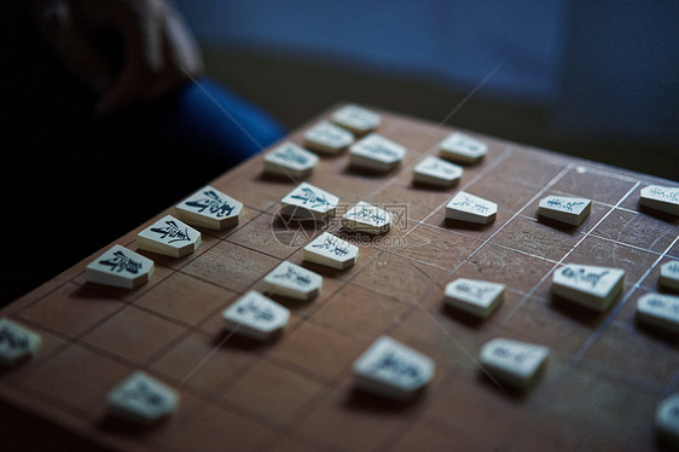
In camera coordinates, the white game piece at (393, 370) has a depth of 0.379 metres.
Seen from the camera, the spot at pixel (209, 280) lies at a depth of 0.438 metres.
The spot at pixel (627, 196) sits 0.498 metres from the camera.
